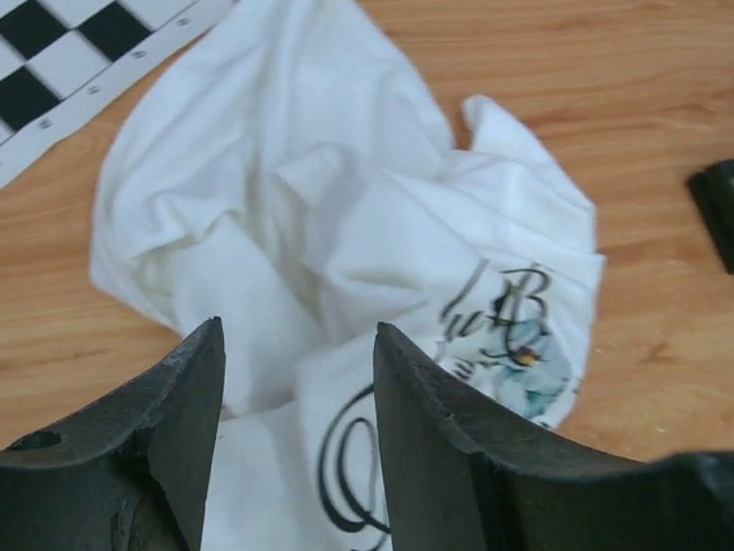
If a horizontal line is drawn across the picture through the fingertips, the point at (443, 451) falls below it.
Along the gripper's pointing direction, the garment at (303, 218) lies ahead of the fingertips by 11 cm.
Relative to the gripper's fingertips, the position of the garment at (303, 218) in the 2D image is higher.
